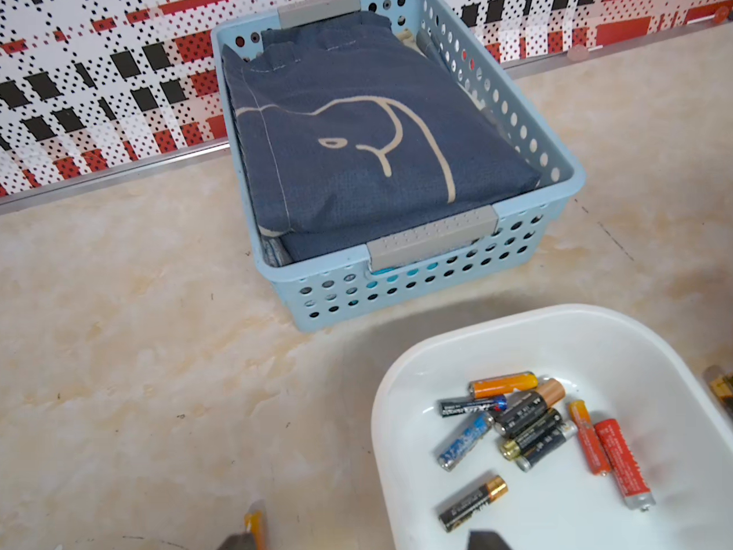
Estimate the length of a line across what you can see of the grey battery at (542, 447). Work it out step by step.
Actual size ≈ 4.4 cm
Opposite edges: (518, 466), (574, 423)
Apparent size = sqrt((574 - 518)^2 + (466 - 423)^2) = 71 px
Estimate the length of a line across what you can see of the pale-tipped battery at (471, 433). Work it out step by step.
Actual size ≈ 4.5 cm
Opposite edges: (441, 466), (490, 414)
Apparent size = sqrt((490 - 441)^2 + (466 - 414)^2) = 71 px
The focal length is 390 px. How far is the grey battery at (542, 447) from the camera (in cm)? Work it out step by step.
Depth = focal length * actual size / apparent size = 390 * 4.4 / 71 = 24.2 cm
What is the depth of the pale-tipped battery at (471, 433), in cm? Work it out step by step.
Depth = focal length * actual size / apparent size = 390 * 4.5 / 71 = 24.7 cm
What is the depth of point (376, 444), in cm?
19.4
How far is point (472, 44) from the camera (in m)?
0.322
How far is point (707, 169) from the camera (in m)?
0.351
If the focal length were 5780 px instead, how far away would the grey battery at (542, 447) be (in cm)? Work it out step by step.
Depth = focal length * actual size / apparent size = 5780 * 4.4 / 71 = 358.2 cm
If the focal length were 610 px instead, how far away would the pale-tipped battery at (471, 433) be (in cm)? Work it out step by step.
Depth = focal length * actual size / apparent size = 610 * 4.5 / 71 = 38.7 cm
